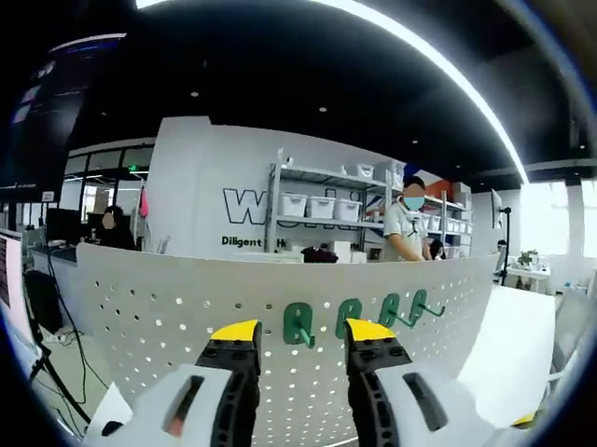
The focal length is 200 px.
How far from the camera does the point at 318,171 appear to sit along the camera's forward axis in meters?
2.252

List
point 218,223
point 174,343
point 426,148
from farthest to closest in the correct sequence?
point 426,148, point 218,223, point 174,343

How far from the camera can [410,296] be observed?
196 mm

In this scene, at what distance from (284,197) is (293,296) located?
1.980m

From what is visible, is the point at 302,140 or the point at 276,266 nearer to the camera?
the point at 276,266

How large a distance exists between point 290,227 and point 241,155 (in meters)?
1.240

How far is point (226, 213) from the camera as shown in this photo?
2489 millimetres

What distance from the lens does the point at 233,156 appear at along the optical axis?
2482 mm

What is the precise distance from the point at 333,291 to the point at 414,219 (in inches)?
65.46

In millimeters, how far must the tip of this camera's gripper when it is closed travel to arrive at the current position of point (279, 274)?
39

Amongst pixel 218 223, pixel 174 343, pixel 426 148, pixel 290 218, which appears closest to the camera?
pixel 174 343

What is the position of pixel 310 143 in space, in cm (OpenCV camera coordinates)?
(15.2, -129.8, 279.9)

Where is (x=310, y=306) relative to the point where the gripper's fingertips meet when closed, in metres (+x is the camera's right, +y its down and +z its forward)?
(0.011, 0.018, 0.040)

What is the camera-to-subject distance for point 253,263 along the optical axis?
0.499 ft

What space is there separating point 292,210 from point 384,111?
1.772 meters

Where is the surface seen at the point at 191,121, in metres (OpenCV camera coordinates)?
(-1.555, -1.549, 2.212)

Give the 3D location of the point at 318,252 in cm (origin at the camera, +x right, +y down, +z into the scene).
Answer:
(22.9, 29.2, 244.0)

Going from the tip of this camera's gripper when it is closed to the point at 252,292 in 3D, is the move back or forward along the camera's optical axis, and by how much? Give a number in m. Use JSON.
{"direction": "forward", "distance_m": 0.028}

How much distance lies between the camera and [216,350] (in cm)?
7.5

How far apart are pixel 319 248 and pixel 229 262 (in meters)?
2.703

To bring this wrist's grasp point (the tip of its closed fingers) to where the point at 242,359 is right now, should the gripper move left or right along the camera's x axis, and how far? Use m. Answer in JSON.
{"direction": "left", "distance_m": 0.023}

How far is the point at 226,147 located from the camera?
96.13 inches

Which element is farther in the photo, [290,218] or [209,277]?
[290,218]

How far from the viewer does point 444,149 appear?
2.584m

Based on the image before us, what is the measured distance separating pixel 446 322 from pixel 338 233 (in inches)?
110.59

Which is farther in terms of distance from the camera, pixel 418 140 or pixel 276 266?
pixel 418 140

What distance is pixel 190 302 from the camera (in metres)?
0.140
